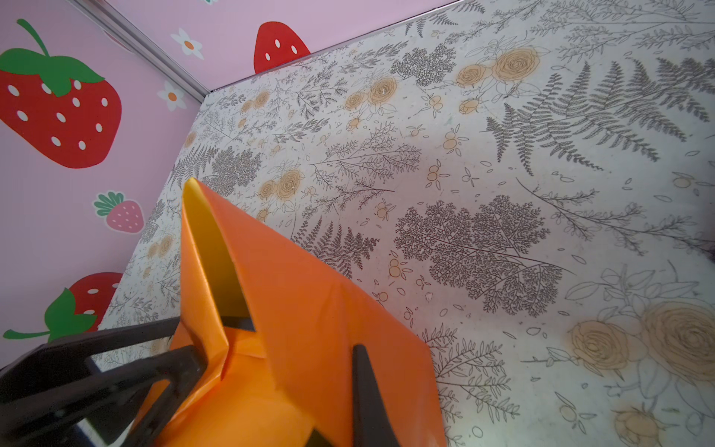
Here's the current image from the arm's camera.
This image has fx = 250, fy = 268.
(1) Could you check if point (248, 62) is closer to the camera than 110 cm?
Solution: Yes.
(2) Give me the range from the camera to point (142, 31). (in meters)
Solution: 0.531 m.
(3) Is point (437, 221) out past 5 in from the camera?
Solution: Yes.
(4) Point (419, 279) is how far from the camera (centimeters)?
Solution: 22.5 cm.
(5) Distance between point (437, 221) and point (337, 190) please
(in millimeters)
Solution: 126 mm.
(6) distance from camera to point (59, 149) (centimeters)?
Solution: 45.9 cm.
